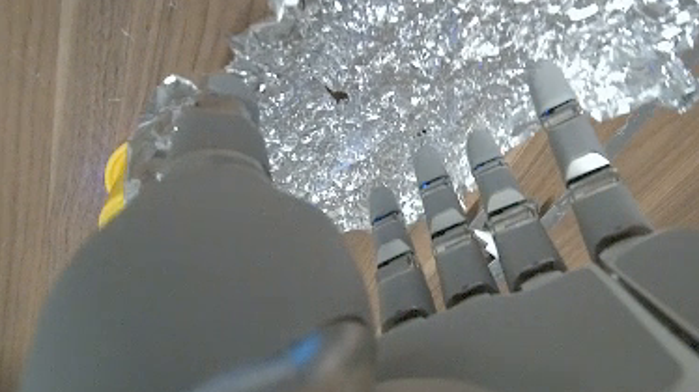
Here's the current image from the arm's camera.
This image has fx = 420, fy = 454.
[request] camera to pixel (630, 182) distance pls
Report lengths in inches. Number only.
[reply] 13.1
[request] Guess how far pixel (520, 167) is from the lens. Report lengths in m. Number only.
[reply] 0.316
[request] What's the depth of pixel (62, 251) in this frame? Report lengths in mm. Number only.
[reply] 341
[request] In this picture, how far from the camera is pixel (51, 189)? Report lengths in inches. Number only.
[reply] 12.1
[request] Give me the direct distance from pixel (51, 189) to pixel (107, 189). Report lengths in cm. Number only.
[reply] 3.4
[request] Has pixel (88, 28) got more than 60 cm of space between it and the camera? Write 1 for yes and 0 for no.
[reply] 0
